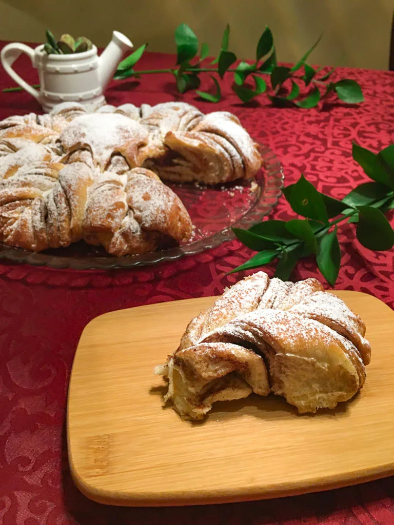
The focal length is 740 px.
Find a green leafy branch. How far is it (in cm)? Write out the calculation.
Position in the image: (244, 73)
Opposite edges: (53, 42), (360, 89)
Size in the image = √((360 - 53)² + (89 - 42)²) = 311 px
Real size ≈ 37.4 cm
Depth = focal length · real size / size in the image = 740 · 37.4 / 311 = 89.0 cm
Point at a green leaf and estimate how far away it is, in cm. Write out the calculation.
Position in the image: (329, 257)
Opposite edges: (331, 285), (335, 226)
Size in the image = √((335 - 331)² + (285 - 226)²) = 59 px
Real size ≈ 4.6 cm
Depth = focal length · real size / size in the image = 740 · 4.6 / 59 = 57.7 cm
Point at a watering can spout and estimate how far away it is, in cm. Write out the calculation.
Position in the image: (112, 57)
Opposite edges: (101, 87), (123, 35)
Size in the image = √((123 - 101)² + (87 - 35)²) = 56 px
Real size ≈ 6.1 cm
Depth = focal length · real size / size in the image = 740 · 6.1 / 56 = 80.6 cm
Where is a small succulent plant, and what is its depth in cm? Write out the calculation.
Position in the image: (66, 44)
Opposite edges: (44, 43), (92, 45)
Size in the image = √((92 - 44)² + (45 - 43)²) = 48 px
Real size ≈ 5.0 cm
Depth = focal length · real size / size in the image = 740 · 5.0 / 48 = 77.1 cm
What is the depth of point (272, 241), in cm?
57.7
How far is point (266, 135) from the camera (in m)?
0.811
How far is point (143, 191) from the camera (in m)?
0.619
